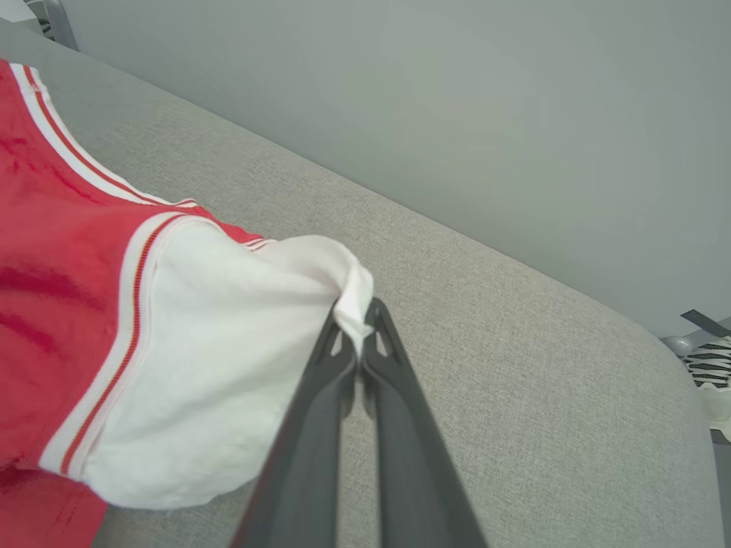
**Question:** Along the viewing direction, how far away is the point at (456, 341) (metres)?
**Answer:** about 0.281 meters

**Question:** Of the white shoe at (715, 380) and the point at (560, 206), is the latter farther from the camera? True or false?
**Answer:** false

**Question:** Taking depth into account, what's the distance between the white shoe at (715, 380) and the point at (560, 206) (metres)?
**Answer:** about 0.430 meters

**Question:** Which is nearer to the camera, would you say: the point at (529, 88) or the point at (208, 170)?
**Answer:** the point at (208, 170)

